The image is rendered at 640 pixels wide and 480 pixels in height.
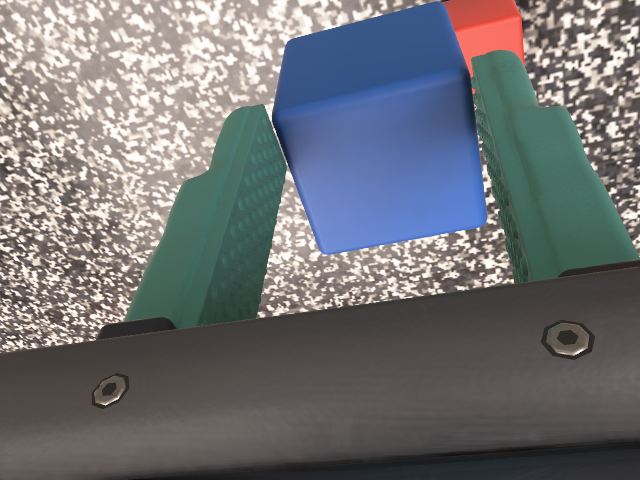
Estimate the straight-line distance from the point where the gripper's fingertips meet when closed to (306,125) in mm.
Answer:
17

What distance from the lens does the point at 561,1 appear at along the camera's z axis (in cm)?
38.7

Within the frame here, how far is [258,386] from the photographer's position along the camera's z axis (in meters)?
0.06

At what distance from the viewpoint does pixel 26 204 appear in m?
0.55

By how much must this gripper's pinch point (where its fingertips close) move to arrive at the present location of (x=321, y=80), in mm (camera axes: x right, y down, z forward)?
(-13, -10, 6)

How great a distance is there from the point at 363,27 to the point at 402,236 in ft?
0.20

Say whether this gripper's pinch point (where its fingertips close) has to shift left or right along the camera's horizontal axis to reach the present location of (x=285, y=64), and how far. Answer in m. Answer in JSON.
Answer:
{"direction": "left", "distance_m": 0.023}

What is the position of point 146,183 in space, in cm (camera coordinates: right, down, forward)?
(-15.1, -4.9, 51.8)

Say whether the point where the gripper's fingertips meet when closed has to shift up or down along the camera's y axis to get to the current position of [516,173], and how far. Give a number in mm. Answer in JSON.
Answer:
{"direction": "down", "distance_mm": 20}

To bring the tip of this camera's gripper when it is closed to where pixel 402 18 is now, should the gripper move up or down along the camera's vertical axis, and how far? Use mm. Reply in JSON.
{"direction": "up", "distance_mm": 33}

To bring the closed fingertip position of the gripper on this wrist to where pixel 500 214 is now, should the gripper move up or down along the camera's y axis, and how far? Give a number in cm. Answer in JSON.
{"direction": "down", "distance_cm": 2.6}

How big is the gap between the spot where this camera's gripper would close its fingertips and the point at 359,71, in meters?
0.01

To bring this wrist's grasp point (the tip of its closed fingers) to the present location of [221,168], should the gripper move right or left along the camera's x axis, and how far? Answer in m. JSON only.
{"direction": "left", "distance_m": 0.034}

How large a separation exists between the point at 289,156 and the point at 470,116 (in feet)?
0.15

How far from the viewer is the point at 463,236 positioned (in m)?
0.53

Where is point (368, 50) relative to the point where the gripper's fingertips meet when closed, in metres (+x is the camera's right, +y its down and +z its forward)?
(0.000, -0.020, 0.012)

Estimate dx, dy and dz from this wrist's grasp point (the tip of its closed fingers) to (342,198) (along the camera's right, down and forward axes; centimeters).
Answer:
(-0.7, 2.0, 1.4)

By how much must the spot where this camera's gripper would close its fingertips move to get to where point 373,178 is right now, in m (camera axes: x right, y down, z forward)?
(0.001, 0.015, 0.010)

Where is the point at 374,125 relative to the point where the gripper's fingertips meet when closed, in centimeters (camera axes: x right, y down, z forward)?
(0.1, 0.3, -0.1)

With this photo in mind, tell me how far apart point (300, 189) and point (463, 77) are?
51 mm
